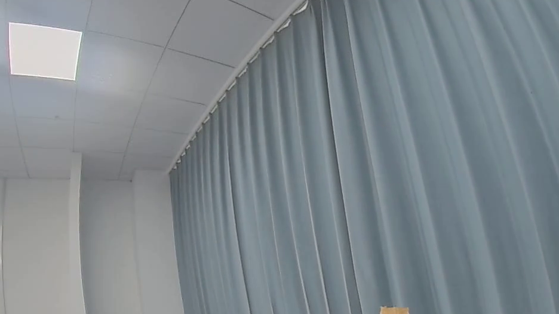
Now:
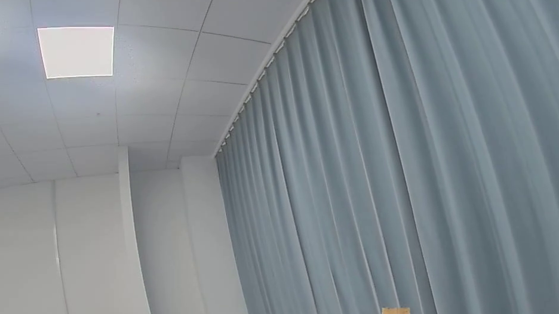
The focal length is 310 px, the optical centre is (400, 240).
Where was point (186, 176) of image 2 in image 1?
[138, 190]
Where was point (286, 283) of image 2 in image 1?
[227, 310]
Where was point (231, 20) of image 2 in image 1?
[197, 40]
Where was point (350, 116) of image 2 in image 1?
[300, 149]
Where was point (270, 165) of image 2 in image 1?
[221, 189]
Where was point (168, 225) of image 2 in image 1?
[114, 238]
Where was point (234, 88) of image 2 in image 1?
[194, 106]
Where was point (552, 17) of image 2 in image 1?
[498, 70]
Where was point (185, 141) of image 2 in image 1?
[140, 154]
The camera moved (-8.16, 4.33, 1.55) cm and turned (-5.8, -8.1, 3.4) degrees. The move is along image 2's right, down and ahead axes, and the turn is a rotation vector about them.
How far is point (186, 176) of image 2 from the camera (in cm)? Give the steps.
Same point in image 1: (138, 190)
Lens distortion: too large to triangulate
Depth by eye ~ 346.8 cm
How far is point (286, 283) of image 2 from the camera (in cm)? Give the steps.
Same point in image 1: (227, 310)
Lens distortion: too large to triangulate
Depth by eye ~ 262.8 cm
